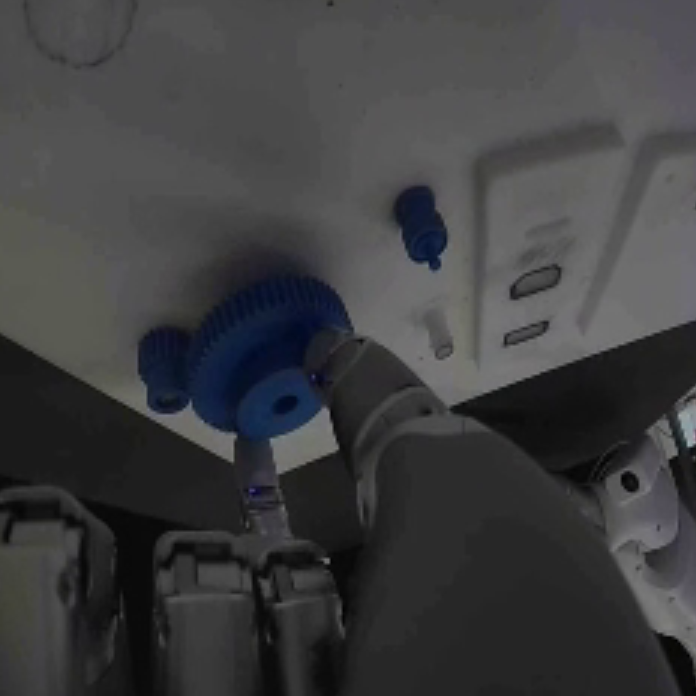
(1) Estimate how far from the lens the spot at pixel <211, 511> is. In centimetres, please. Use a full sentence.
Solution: The range from the camera to the spot at pixel <211, 511> is 30.5cm.
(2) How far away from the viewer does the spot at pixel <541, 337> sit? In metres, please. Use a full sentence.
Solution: From where the picture was taken, the spot at pixel <541, 337> is about 0.205m away.
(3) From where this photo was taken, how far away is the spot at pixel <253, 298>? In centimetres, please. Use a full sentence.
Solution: In camera coordinates, the spot at pixel <253, 298> has a depth of 13.2cm.
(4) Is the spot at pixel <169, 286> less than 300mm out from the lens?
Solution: Yes.
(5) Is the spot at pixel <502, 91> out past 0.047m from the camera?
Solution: Yes.
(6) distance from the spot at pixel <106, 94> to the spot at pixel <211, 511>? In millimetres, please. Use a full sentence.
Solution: Between the spot at pixel <106, 94> and the spot at pixel <211, 511>, the distance is 278mm.
